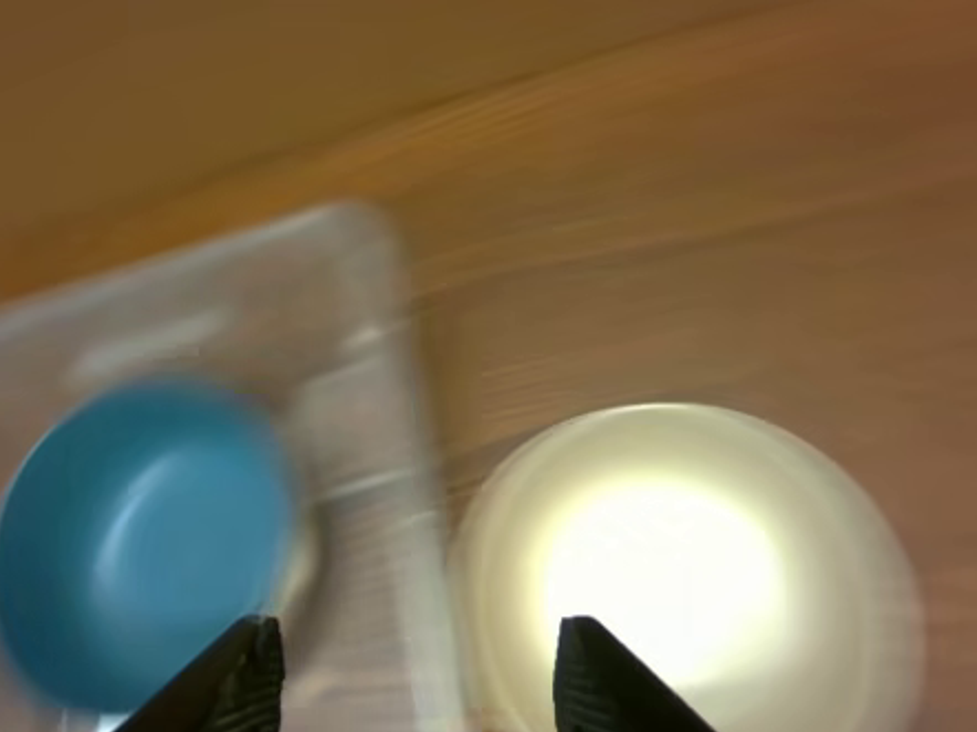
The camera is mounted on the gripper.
### If the blue bowl located at (142, 531) were pushed sideways toward the image's nearest edge, would it go right or left?
left

### Suppose the picture is rotated 270 degrees clockwise. Is the container located at (261, 310) then in the bottom or top half?
bottom

### Is the container located at (261, 310)'s pixel x-coordinate greater than half the image width?
no

